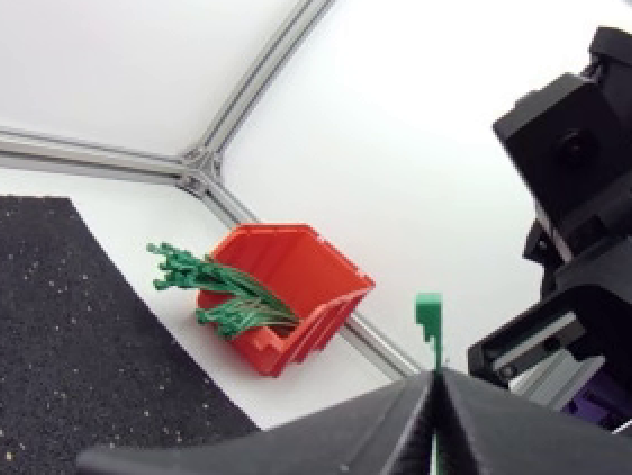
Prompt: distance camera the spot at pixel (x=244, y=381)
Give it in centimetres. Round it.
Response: Estimated at 56 cm.

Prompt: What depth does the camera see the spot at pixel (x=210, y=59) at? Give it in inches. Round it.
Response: That's 33 in.

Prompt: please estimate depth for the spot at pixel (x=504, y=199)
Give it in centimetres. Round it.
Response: It's 76 cm away.

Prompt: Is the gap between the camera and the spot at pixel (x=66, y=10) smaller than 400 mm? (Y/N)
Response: N

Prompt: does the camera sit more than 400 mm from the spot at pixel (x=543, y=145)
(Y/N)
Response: N

